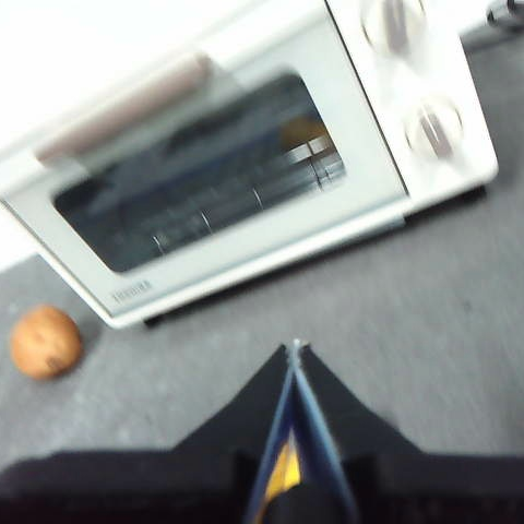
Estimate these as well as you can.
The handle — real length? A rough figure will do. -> 0.13 meters
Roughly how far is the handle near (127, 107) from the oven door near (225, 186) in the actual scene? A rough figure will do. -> 0.09 meters
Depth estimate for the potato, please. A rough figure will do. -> 0.48 meters
